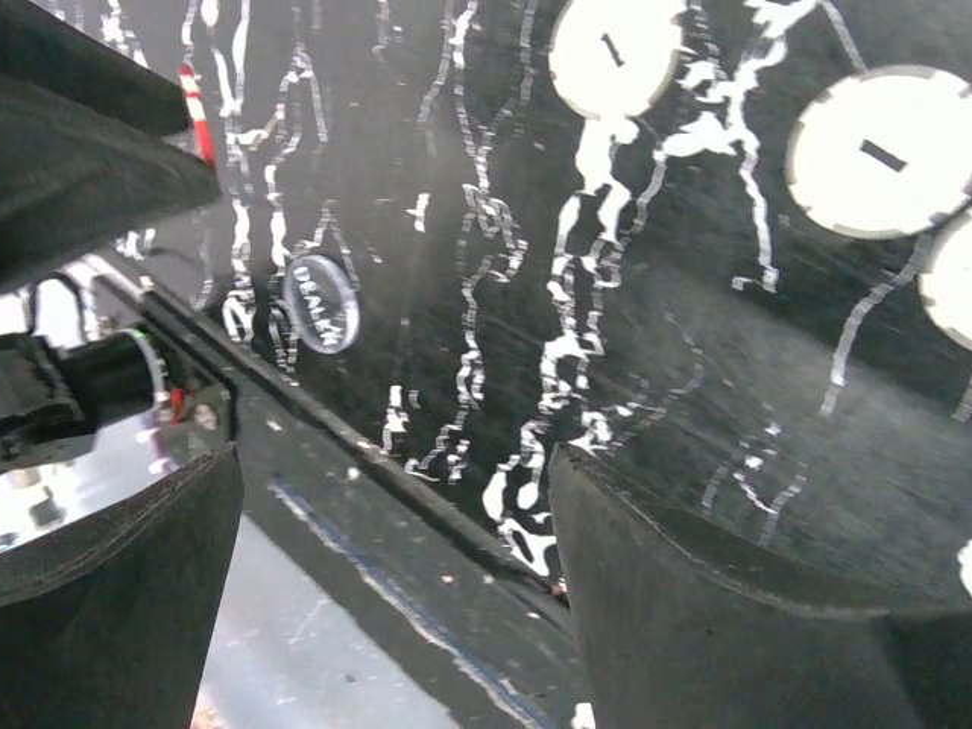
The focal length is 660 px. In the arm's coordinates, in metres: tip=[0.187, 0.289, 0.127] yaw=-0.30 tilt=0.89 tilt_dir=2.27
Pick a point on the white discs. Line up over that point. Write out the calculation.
White discs: at (889, 151)
Going straight down, the gripper lands at: (634, 328)
Offset right in the image ≈ 0.057 m
Offset up in the image ≈ 0.062 m
Image right, in the arm's axes = (cos(yaw), sin(yaw)) = (cos(-0.30), sin(-0.30)) = (0.955, -0.296)
Image up, in the arm's axes = (-sin(yaw), cos(yaw)) = (0.296, 0.955)
Move = offset right · image right + offset up · image up = 0.057 · (0.955, -0.296) + 0.062 · (0.296, 0.955) = (0.073, 0.042) m
Target = tip + move = (0.187, 0.289) + (0.073, 0.042) = (0.260, 0.331) m
Length of the move = √(0.073² + 0.042²) = 0.084 m
Lined up already (within 0.02 m)? 0.084 ≥ 0.02, so no
